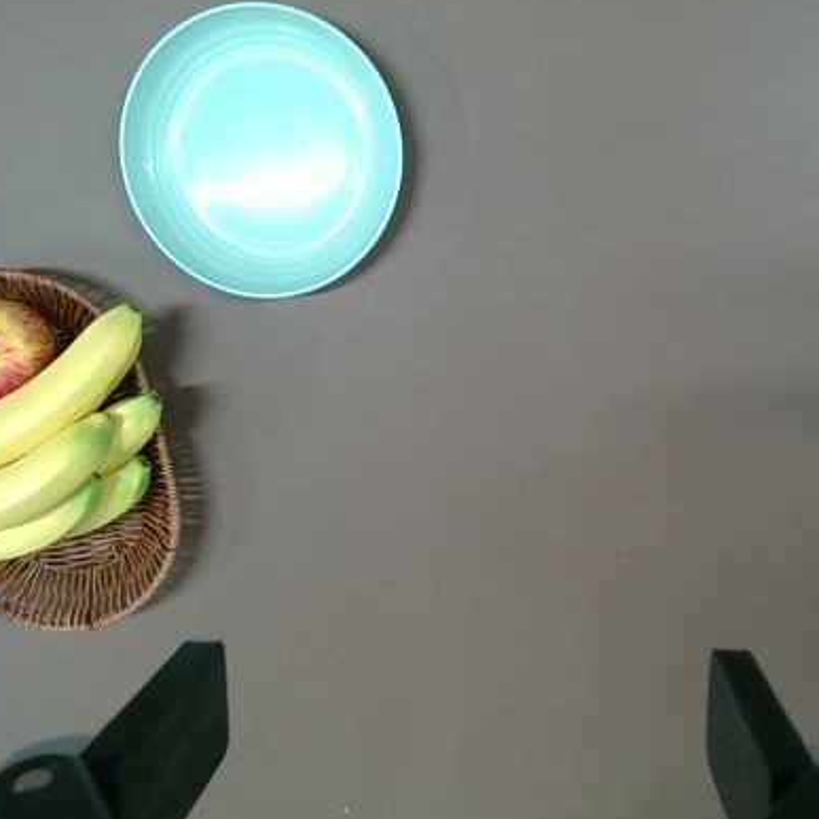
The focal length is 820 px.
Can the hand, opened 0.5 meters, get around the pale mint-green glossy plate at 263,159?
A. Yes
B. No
A

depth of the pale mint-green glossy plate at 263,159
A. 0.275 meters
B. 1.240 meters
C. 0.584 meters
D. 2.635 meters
C

